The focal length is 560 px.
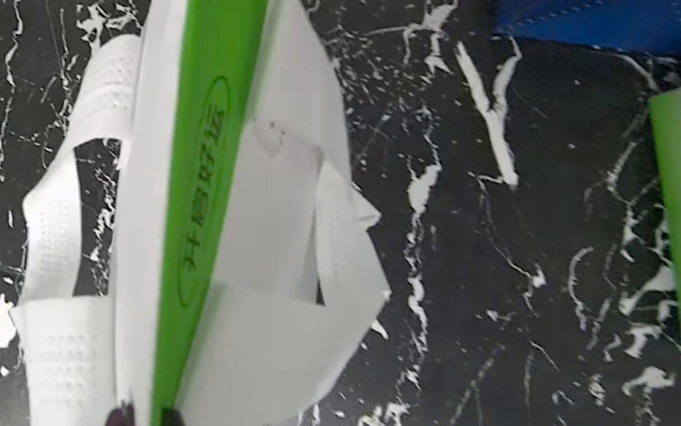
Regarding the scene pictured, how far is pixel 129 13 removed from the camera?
33.9cm

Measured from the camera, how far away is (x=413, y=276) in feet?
1.163

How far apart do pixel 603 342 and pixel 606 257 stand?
0.041 metres

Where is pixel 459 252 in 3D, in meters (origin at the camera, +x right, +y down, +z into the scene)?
(0.059, 0.018, 0.356)

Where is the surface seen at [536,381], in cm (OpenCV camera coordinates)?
(9.4, 7.9, 36.0)

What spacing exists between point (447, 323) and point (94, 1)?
0.933ft

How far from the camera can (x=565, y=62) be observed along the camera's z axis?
35.8 centimetres

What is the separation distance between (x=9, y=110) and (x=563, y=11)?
330 mm

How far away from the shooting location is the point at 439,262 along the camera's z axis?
0.355 meters

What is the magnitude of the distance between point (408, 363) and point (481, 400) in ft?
0.127

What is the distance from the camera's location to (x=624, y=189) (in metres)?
0.361

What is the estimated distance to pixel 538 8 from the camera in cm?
31.7

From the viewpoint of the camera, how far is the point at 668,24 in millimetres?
325

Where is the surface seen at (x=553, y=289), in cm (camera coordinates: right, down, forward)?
(10.4, 3.4, 36.0)

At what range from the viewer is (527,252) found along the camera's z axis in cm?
35.9

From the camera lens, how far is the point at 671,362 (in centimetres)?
36.5

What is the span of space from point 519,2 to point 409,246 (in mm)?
135
